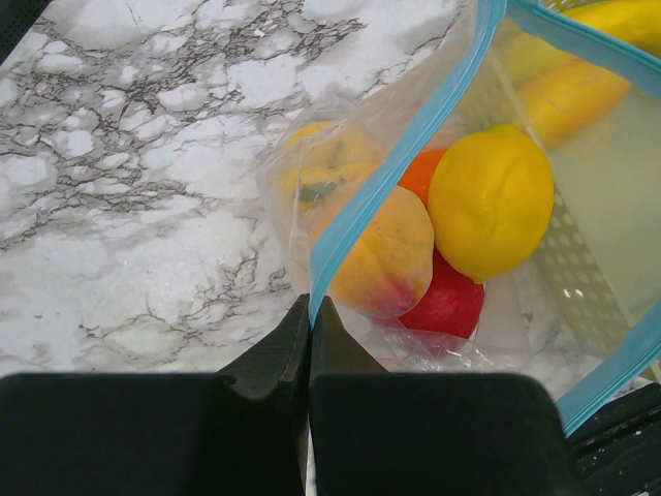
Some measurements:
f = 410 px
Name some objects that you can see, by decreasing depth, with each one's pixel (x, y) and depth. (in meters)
- yellow toy fruit: [561, 102]; 0.287 m
- yellow toy fruit: [308, 147]; 0.271 m
- orange toy fruit: [417, 178]; 0.248 m
- red toy fruit: [452, 303]; 0.244 m
- yellow toy fruit: [388, 270]; 0.210 m
- yellow lemon: [491, 195]; 0.205 m

